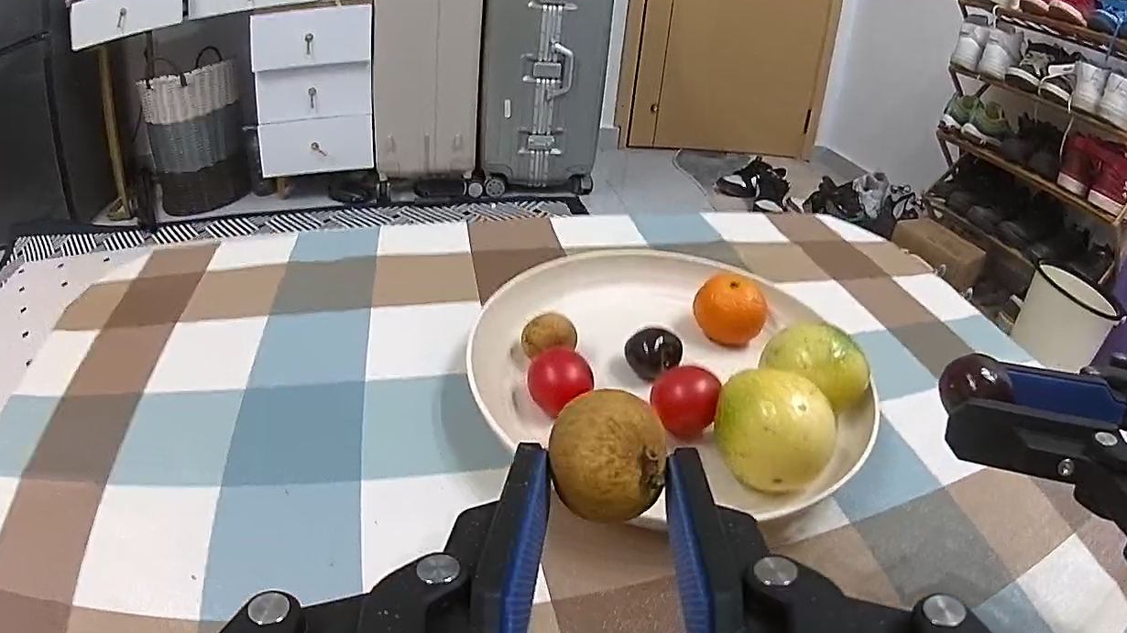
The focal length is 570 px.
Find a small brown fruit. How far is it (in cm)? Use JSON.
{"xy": [547, 335], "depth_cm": 32.4}
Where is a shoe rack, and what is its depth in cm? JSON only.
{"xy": [1054, 99], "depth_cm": 120.6}
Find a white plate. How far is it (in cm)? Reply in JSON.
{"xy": [678, 278], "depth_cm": 41.9}
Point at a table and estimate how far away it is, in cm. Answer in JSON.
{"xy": [257, 401], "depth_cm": 28.5}
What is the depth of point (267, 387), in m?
0.296
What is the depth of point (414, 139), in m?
1.750
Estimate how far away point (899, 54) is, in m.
2.154
